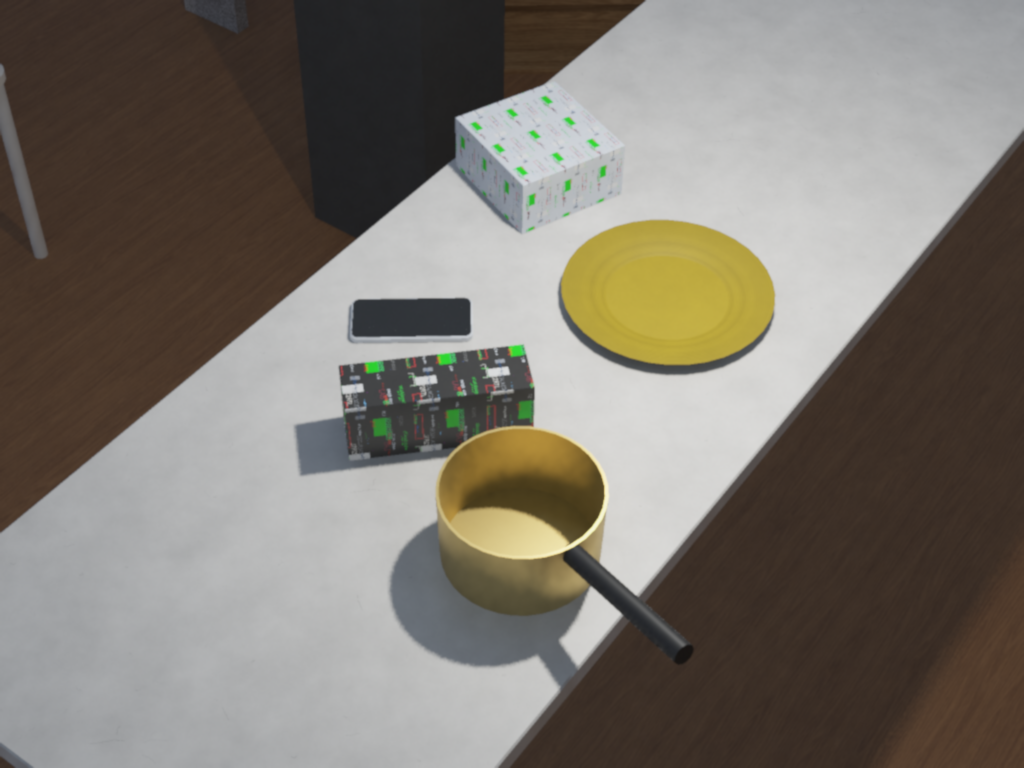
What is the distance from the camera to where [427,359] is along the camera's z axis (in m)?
1.715

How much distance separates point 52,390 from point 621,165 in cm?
152.6

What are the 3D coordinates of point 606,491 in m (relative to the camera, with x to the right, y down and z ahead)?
(0.093, 0.105, 1.572)

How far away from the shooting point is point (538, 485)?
1686 millimetres

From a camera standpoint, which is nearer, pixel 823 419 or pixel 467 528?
pixel 467 528

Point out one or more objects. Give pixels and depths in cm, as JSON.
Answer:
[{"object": "phone", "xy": [411, 320], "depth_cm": 186.2}, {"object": "box", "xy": [434, 400], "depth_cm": 167.6}]

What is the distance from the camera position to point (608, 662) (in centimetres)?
267.6

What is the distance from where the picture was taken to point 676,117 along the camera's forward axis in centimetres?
215.3

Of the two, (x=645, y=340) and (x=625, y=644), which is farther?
(x=625, y=644)

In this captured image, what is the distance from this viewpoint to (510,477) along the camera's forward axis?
1679 mm

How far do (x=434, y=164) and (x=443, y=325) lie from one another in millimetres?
1348

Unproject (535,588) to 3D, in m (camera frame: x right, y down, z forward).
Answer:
(0.023, 0.198, 1.551)

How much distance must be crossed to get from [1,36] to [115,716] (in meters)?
2.830

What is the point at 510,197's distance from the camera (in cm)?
197.0

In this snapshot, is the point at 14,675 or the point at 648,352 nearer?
the point at 14,675

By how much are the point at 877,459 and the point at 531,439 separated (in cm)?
151.4

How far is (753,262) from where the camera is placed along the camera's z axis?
6.326 feet

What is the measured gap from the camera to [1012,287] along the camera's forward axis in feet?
10.933
